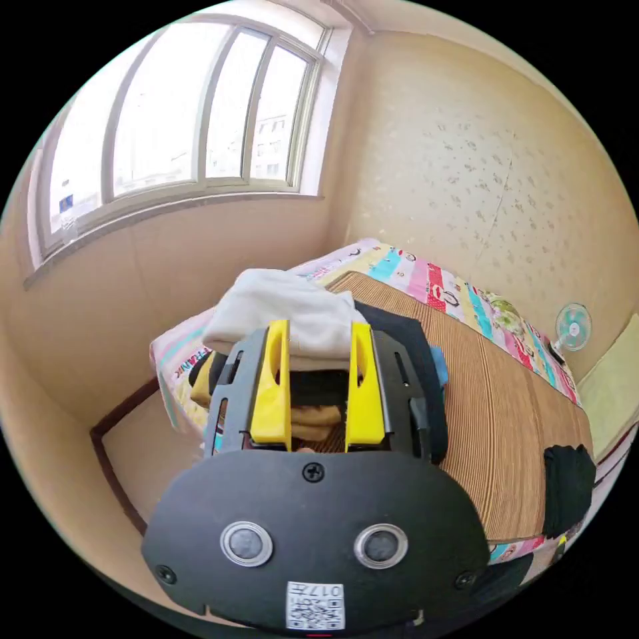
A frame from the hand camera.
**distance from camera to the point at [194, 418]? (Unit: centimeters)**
31.8 cm

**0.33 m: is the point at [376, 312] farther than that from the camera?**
yep

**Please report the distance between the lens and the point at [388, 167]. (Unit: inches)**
42.0 in

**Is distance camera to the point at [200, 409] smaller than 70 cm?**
yep

